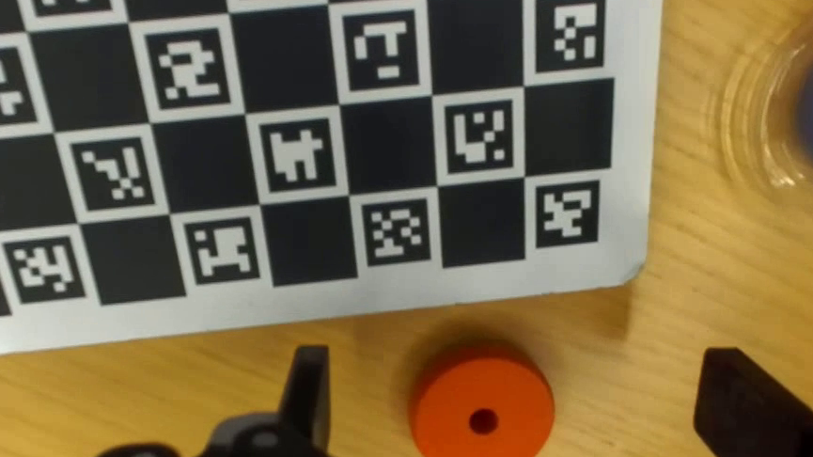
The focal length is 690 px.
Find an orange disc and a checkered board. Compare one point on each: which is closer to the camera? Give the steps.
Orange disc: at (481, 409), depth ≈ 17.8 cm
Checkered board: at (143, 133), depth ≈ 14.7 cm
Comparison: 14.7 < 17.8
Closer to the camera: checkered board
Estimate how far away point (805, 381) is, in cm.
19.0
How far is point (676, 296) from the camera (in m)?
0.18
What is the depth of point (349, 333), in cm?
17.5
